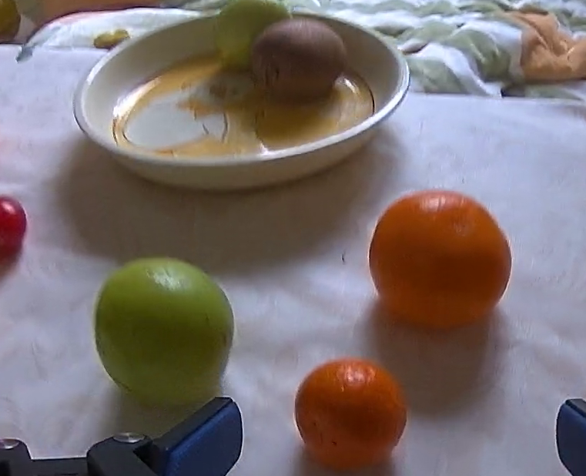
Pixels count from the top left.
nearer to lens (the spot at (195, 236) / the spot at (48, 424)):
The spot at (48, 424).
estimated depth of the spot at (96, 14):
35 in.
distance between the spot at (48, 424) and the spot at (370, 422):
5 in.
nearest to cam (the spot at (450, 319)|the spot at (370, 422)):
The spot at (370, 422).
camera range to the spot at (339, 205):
11 in.
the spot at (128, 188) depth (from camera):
12 in.
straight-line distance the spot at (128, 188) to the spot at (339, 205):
5 in.
